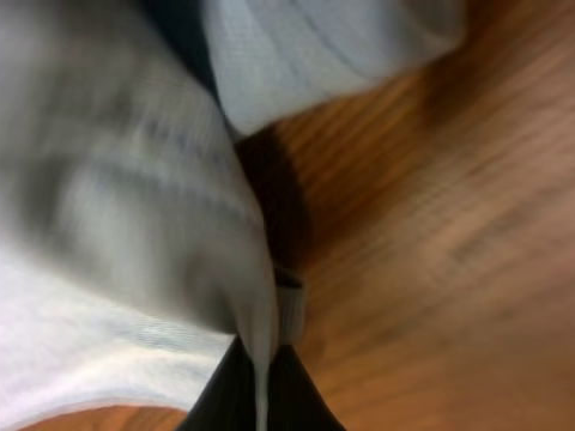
**Question:** What is the distance between the camera and the spot at (338,286)?
(1) 5.5 inches
(2) 3.8 inches
(3) 1.9 inches
(4) 2.7 inches
**Answer:** (2)

**Question:** Please give distance of the spot at (344,206) from the spot at (338,286).
(1) 1.7 inches
(2) 2.9 inches
(3) 5.1 inches
(4) 1.0 inches
**Answer:** (4)

**Question:** I wonder if the spot at (445,372) is further away from the camera than the spot at (344,206).
(1) No
(2) Yes
**Answer:** (2)

**Question:** Find the distance between the spot at (91,204) and the spot at (108,358).
(1) 0.9 inches
(2) 1.6 inches
(3) 0.5 inches
(4) 2.9 inches
**Answer:** (4)

**Question:** The spot at (412,176) vs the spot at (290,259): is the first one farther from the camera?
(1) No
(2) Yes
**Answer:** (1)

